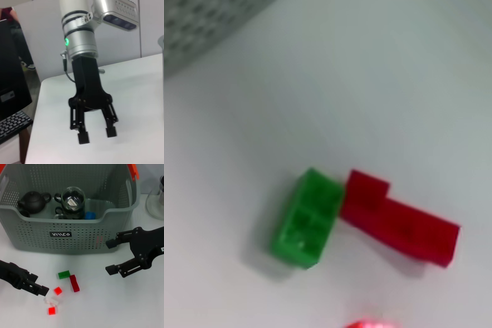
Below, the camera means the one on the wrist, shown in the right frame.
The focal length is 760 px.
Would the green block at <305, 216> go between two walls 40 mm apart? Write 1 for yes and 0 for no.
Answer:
1
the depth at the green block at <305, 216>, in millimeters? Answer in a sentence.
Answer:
The green block at <305, 216> is at a depth of 264 mm.
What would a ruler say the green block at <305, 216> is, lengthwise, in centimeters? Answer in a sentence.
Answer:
At full length, the green block at <305, 216> measures close to 3.3 cm.
